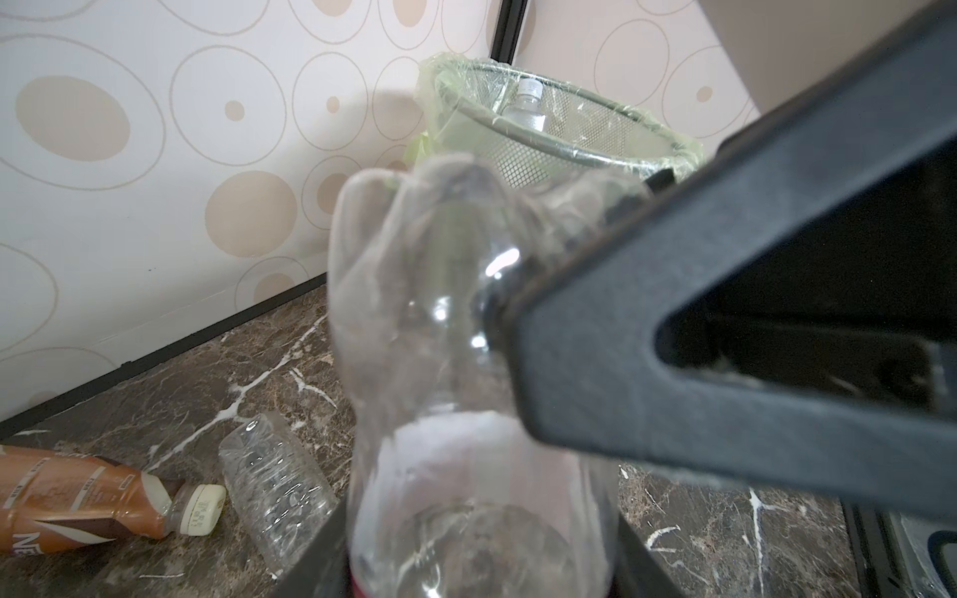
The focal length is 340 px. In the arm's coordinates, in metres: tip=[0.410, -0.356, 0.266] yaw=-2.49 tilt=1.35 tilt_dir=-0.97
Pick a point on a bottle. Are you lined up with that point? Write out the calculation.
Bottle: at (280, 491)
Spot straight below the gripper: below the picture
Gap right in the picture ~ -0.109 m
Gap up in the picture ~ 0.075 m
Picture right, in the arm's axes = (cos(yaw), sin(yaw)) = (cos(-2.49), sin(-2.49)) = (-0.795, -0.606)
Picture up, in the arm's axes = (-sin(yaw), cos(yaw)) = (0.606, -0.795)
Move = gap right * picture right + gap up * picture up = -0.109 * (-0.795, -0.606) + 0.075 * (0.606, -0.795) = (0.132, 0.006) m
Target = tip + move = (0.410, -0.356) + (0.132, 0.006) = (0.542, -0.350) m
Distance to move = sqrt(0.132**2 + 0.006**2) = 0.132 m
Lined up (within 0.02 m)? 0.132 >= 0.02, so no
